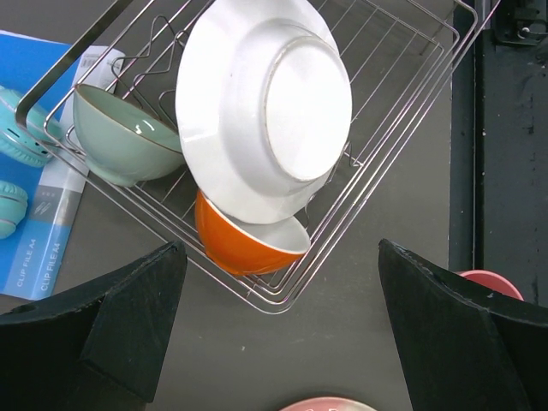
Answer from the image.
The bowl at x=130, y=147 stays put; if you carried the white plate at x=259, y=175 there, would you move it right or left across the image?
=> left
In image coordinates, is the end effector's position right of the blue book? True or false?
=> true
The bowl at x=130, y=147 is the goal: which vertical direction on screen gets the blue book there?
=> up
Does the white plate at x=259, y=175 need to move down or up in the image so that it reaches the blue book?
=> down
